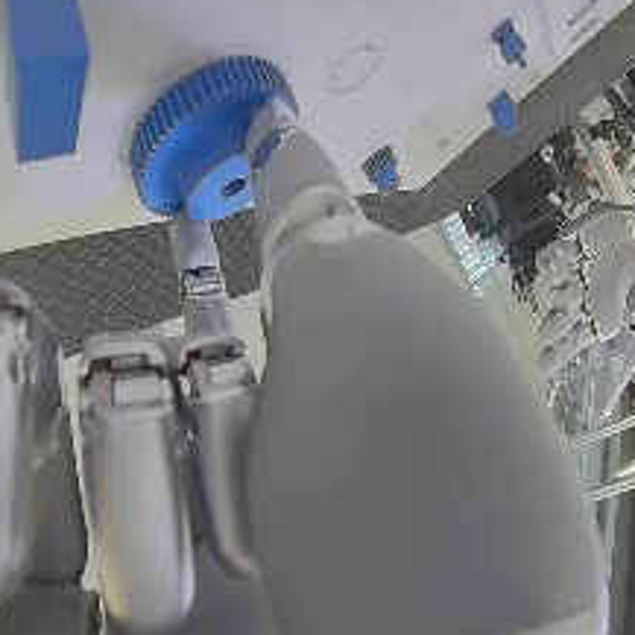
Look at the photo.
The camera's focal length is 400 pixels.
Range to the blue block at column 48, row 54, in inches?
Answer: 1.8 inches, roughly.
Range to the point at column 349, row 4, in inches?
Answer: 4.4 inches, roughly.
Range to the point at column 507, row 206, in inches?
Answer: 74.7 inches, roughly.
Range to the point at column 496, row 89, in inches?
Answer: 10.1 inches, roughly.
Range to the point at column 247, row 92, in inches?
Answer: 4.4 inches, roughly.
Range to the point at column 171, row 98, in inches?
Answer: 4.0 inches, roughly.
